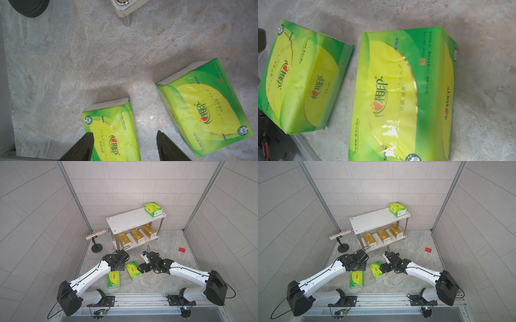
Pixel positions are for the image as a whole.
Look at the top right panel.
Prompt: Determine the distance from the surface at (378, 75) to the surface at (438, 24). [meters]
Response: 0.106 m.

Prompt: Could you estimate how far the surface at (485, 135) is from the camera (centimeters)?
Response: 17.2 cm.

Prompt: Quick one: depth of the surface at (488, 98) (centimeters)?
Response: 17.3 cm.

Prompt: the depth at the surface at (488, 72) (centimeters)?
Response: 17.5 cm.

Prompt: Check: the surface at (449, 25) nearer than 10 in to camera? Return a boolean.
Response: True

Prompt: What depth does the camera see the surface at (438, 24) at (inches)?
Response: 8.5 in.

